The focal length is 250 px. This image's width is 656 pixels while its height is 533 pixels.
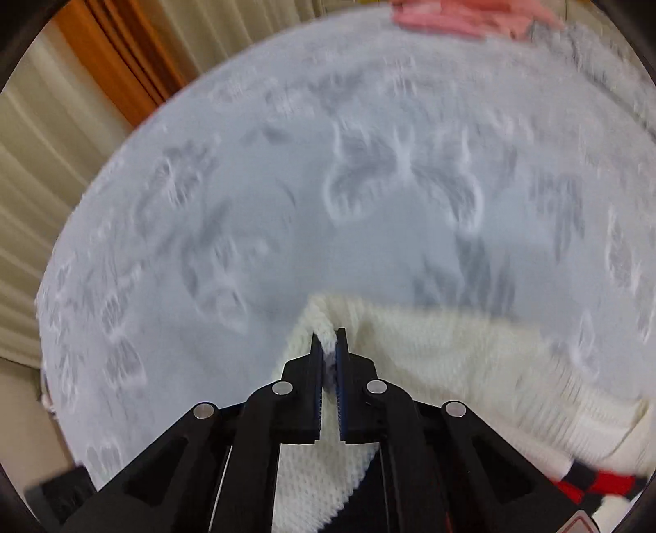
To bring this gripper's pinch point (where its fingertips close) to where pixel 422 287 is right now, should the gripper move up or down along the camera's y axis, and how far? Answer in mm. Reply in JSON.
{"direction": "up", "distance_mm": 29}

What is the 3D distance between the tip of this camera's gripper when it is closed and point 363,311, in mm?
30

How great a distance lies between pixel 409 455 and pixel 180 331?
176 mm

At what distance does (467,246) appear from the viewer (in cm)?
15.3

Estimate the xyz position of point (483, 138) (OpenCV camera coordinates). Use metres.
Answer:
(0.150, -0.134, 0.188)

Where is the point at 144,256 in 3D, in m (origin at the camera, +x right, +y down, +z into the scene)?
(-0.183, -0.019, 0.202)

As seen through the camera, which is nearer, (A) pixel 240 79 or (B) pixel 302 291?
(B) pixel 302 291

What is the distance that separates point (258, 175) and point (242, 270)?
92 millimetres

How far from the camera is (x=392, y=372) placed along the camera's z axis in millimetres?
132

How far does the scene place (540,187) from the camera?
15.9 centimetres

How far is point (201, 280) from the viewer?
17.8 centimetres

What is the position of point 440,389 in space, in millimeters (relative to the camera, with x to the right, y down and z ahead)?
(62, 64, 122)

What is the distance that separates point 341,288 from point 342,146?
131mm

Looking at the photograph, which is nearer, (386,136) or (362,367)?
(362,367)

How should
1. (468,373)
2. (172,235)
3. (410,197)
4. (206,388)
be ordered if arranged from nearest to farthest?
(468,373), (206,388), (410,197), (172,235)

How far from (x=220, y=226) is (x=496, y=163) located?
24.7 centimetres

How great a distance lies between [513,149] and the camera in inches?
7.04

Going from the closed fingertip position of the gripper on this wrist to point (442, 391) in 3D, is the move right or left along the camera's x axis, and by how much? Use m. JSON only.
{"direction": "right", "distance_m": 0.062}

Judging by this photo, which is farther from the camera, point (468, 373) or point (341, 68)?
point (341, 68)

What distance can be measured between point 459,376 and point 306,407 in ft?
0.318

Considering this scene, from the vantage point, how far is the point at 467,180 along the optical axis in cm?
17.3

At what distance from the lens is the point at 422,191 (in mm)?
175

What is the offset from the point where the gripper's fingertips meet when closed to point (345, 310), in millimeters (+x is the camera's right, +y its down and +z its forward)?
(8, -16, 18)

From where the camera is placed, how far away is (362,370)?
91 mm

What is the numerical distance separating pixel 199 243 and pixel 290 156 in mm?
110

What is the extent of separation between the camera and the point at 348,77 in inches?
10.17

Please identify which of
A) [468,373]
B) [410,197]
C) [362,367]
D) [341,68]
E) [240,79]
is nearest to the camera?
[362,367]
